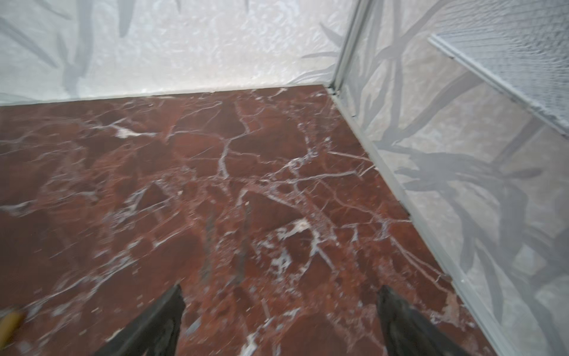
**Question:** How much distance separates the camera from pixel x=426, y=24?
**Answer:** 32.6 centimetres

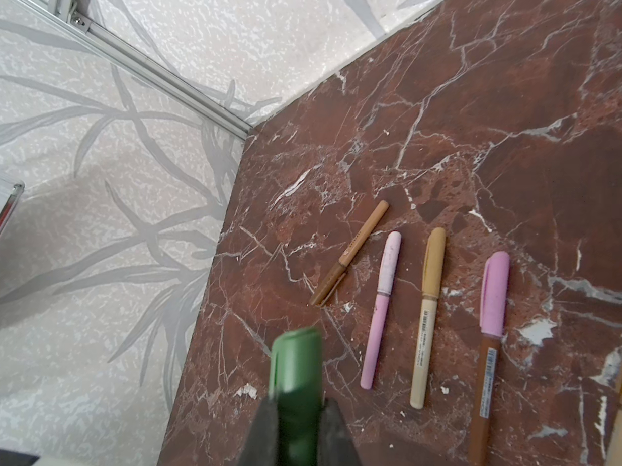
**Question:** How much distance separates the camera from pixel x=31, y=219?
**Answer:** 53.2 centimetres

